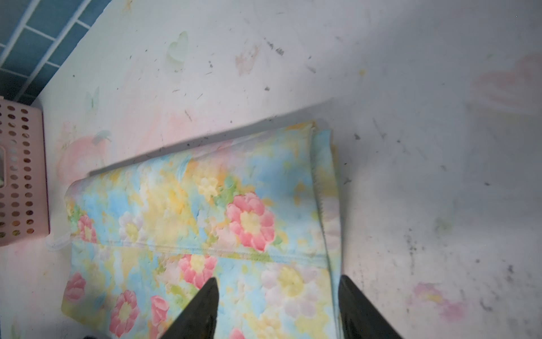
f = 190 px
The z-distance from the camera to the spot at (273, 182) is 142 millimetres.
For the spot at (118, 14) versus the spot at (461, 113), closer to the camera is the spot at (461, 113).
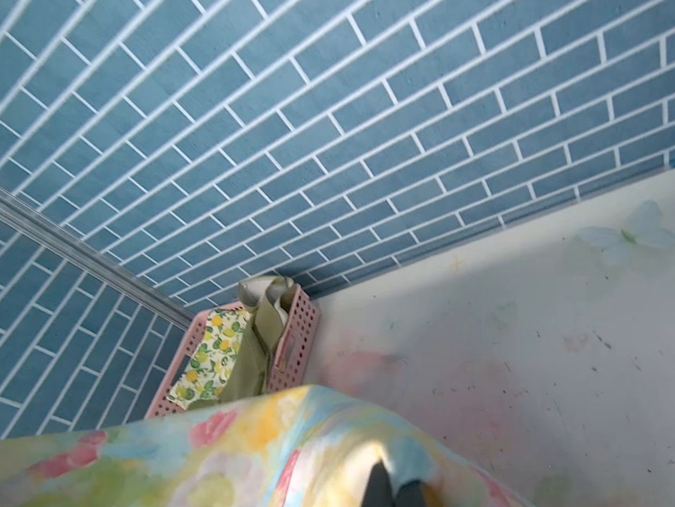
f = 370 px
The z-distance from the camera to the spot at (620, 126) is 478 millimetres.
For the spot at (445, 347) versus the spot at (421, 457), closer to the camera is the spot at (421, 457).
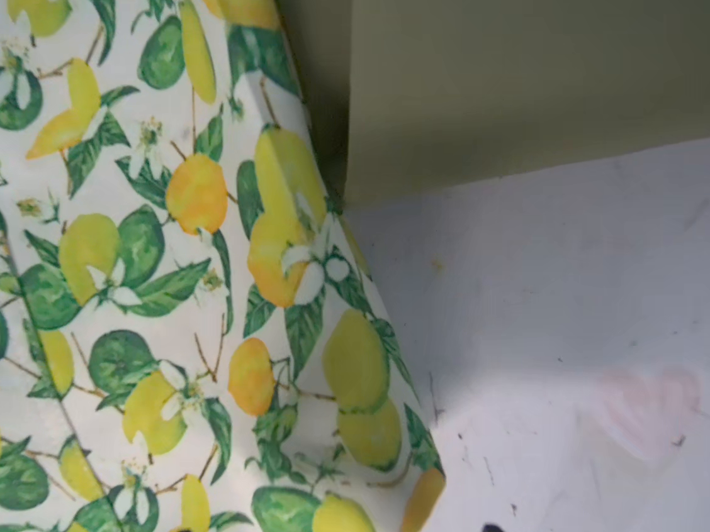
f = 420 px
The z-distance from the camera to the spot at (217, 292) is 133 millimetres.
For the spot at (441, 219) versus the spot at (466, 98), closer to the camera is the spot at (466, 98).
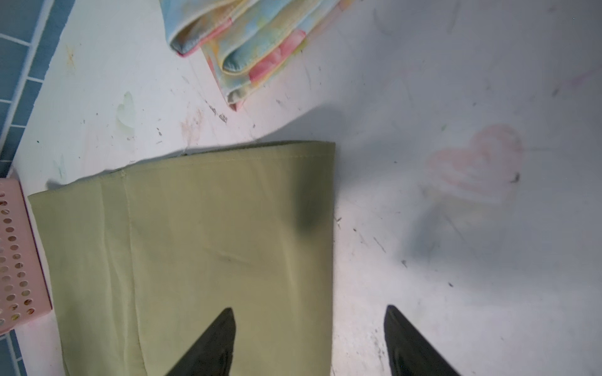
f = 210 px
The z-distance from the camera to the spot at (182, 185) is 182 millimetres.
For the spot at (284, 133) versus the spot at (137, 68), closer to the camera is the spot at (284, 133).
